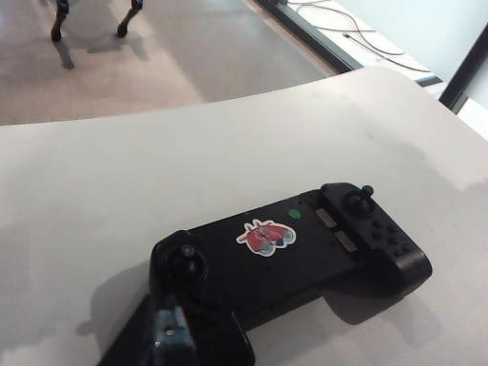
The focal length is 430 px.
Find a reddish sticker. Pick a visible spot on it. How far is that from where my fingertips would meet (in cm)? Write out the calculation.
Where the fingertips would meet: pixel (157, 312), depth ≈ 9.5 cm
Reddish sticker: pixel (265, 237), depth ≈ 35.3 cm
Ahead = object depth - fingertip depth = 35.3 - 9.5 = 25.8 cm
Right of the fingertips ≈ 6.4 cm
Down from the fingertips ≈ 4.2 cm
Distance = √(ahead² + right² + down²) = √(25.8² + 6.4² + 4.2²) = 26.9 cm
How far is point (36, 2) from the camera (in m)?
2.070
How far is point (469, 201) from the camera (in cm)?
46.9
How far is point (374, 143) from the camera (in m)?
0.517
